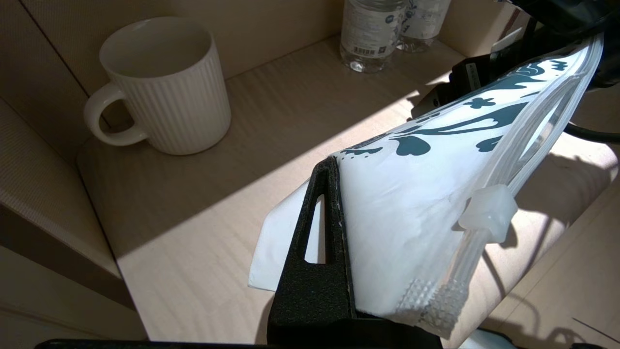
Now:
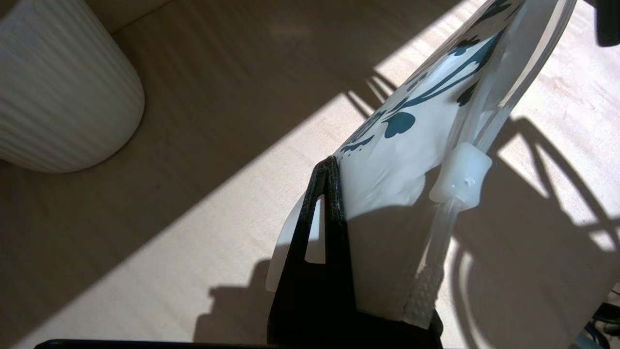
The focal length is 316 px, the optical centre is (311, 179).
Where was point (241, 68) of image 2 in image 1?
[290, 108]
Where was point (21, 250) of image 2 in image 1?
[148, 195]
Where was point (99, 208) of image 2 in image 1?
[197, 176]
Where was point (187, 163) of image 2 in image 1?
[253, 157]
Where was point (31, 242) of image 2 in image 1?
[155, 191]
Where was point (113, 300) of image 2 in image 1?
[201, 227]
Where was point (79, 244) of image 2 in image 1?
[183, 195]
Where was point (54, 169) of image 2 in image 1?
[176, 150]
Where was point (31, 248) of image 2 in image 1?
[155, 195]
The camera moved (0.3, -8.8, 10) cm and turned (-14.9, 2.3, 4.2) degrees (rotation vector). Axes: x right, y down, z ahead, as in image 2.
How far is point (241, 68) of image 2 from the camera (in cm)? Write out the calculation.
Same point in image 1: (290, 108)
Lens distortion: small
Corrected for the turn = (290, 108) rotated by (14.9, -2.3, -4.2) degrees = (265, 16)
Disparity in y = 16 − 68 = -52 px
Pixels from centre = 16 − 179 = -163 px
Depth = (focal length × move down − pixels from centre × move ahead) / disparity = (316 × (-8.8) − (-163) × 10) / (-52) = (-2780.8 − (-1630)) / (-52) = -1150.8 / (-52) = 22.1 cm
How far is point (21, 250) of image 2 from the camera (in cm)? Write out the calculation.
Same point in image 1: (148, 195)
Lens distortion: small
Corrected for the turn = (148, 195) rotated by (14.9, -2.3, -4.2) degrees = (127, 124)
Disparity in y = 124 − 250 = -126 px
Pixels from centre = 124 − 179 = -55 px
Depth = (focal length × move down − pixels from centre × move ahead) / disparity = (316 × (-8.8) − (-55) × 10) / (-126) = (-2780.8 − (-550)) / (-126) = -2230.8 / (-126) = 17.7 cm
